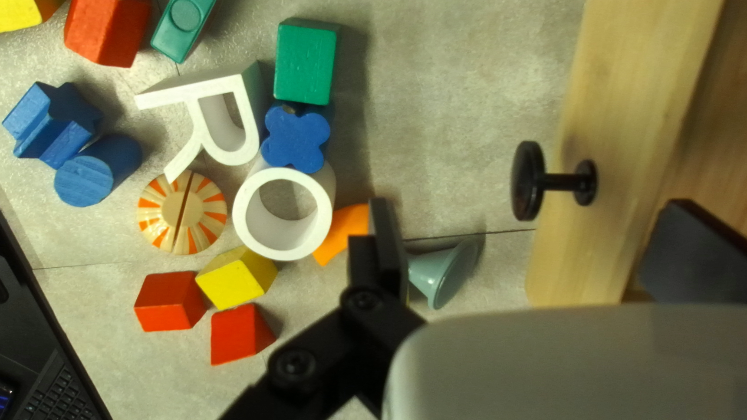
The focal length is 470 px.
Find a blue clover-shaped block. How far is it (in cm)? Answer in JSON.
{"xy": [297, 121], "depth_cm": 25.7}
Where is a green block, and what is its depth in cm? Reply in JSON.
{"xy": [305, 53], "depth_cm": 24.7}
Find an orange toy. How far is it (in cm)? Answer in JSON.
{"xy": [109, 14], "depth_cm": 24.2}
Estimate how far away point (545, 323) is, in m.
0.079
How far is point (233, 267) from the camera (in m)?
0.315
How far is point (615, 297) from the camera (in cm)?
15.9
